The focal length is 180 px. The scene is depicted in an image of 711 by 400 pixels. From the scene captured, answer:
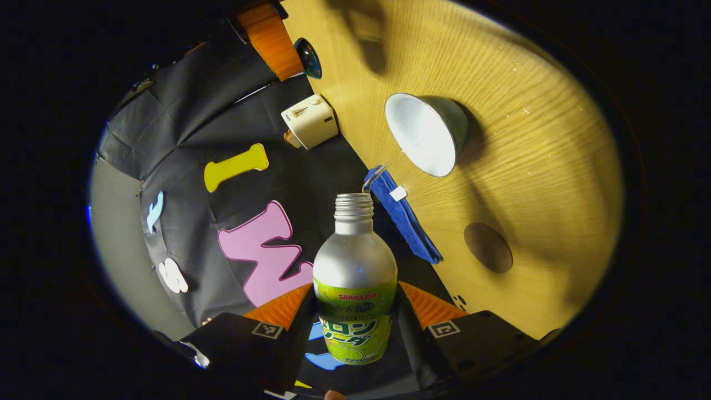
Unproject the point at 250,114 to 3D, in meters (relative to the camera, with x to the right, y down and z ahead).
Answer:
(-0.429, -0.415, 0.550)

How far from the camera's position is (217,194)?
607 mm

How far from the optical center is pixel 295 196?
0.604 metres

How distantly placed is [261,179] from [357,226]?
61.0 cm

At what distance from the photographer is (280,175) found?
0.611 m

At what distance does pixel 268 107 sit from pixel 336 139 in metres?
0.333

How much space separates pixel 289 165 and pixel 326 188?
0.180 metres

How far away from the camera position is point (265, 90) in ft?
1.726

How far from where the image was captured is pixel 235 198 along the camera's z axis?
0.598 m

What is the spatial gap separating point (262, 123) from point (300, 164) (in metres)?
0.261

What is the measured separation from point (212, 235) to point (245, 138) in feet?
1.618

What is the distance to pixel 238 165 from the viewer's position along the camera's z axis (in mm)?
586

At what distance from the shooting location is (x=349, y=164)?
2.006 feet

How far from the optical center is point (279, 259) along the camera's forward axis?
1.829 ft

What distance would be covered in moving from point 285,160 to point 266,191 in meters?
0.154

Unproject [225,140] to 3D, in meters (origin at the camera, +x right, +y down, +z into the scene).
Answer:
(-0.554, -0.303, 0.567)

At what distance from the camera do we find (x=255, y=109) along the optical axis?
54.8cm

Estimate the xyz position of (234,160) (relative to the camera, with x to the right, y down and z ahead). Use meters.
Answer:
(-0.495, -0.197, 0.585)
